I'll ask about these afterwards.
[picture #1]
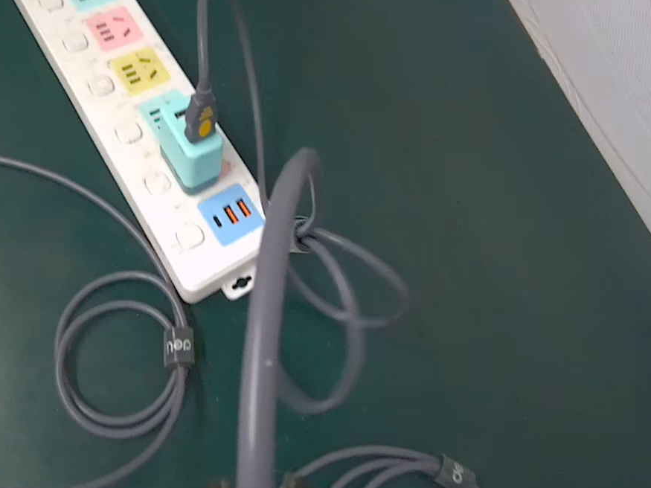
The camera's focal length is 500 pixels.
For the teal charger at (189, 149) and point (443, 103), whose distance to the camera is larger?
Point (443, 103).
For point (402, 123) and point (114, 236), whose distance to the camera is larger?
Point (402, 123) sits farther back.
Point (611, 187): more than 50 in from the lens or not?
No.
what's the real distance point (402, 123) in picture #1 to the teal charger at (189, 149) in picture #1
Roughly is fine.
Just about 8 in.
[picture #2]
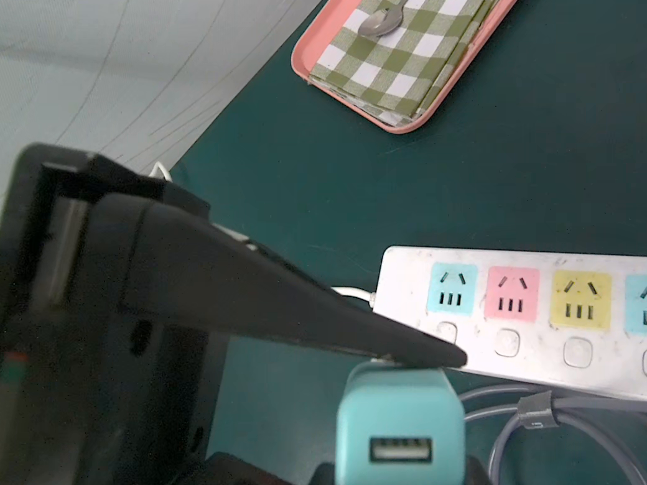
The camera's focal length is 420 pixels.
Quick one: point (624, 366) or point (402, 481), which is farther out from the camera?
Looks like point (624, 366).
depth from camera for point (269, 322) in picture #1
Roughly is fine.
Somewhere near 4 in.
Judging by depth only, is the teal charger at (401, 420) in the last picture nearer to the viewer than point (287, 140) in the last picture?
Yes.
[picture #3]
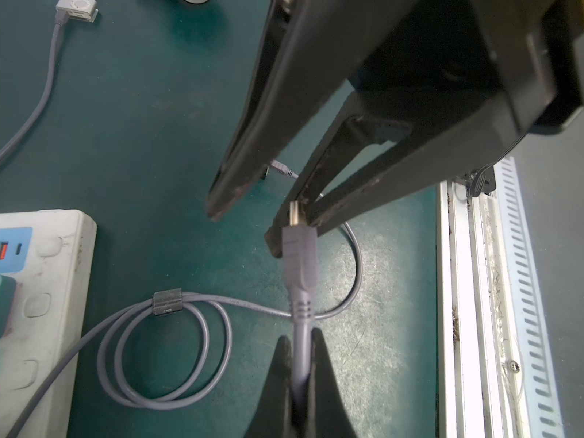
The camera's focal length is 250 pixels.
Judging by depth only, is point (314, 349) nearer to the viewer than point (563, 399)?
Yes.
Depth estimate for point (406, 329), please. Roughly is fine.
Its depth is about 10 in.
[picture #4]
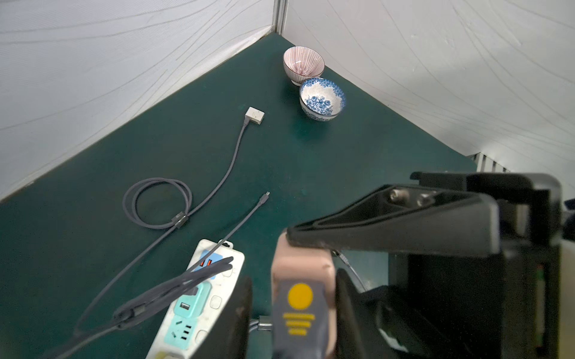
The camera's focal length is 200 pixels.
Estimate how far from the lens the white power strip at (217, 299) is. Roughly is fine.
Roughly 12 in.
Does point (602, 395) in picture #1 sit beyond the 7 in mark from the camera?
Yes.
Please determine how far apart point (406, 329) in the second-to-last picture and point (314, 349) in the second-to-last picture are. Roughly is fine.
Best guess: 9 in.
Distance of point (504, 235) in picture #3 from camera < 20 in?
Yes.
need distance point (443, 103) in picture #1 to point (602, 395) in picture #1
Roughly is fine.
About 10 in apart.
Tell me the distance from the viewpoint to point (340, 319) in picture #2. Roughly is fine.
Its depth is about 4 in.
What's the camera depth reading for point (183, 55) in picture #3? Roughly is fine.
Somewhere near 13 in.
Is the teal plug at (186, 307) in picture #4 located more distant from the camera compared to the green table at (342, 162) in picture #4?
No.
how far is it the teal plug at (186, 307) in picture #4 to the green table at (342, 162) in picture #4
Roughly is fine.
My estimate is 16 in.
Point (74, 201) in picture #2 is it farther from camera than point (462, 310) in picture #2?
No.
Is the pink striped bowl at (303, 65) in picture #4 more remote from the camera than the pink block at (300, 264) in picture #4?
Yes.
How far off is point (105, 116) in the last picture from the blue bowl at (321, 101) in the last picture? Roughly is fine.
Around 19 in.
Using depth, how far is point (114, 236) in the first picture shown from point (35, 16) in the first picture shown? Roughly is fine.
Roughly 7 in in a straight line.
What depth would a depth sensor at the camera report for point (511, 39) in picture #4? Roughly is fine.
Approximately 16 in.
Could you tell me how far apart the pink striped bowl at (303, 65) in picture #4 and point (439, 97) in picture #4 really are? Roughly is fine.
15 in or so.
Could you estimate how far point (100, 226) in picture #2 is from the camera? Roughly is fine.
Around 3 in.
